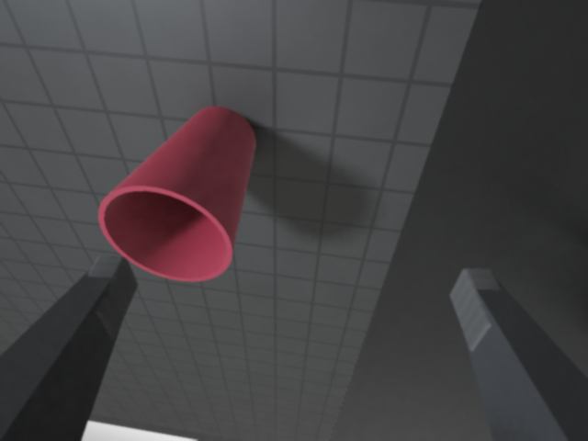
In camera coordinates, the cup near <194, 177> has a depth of 189 mm.
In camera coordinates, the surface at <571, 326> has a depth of 1662 mm.
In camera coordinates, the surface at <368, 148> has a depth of 269 mm.
